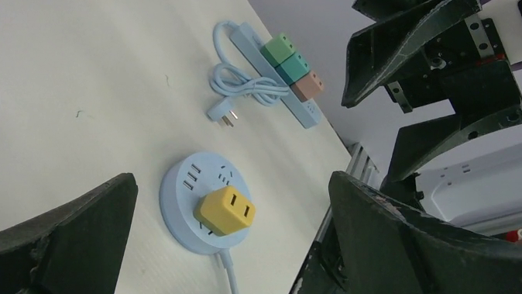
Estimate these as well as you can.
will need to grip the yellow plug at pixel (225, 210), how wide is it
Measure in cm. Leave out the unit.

4.7

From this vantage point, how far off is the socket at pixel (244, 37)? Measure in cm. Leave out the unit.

58.1

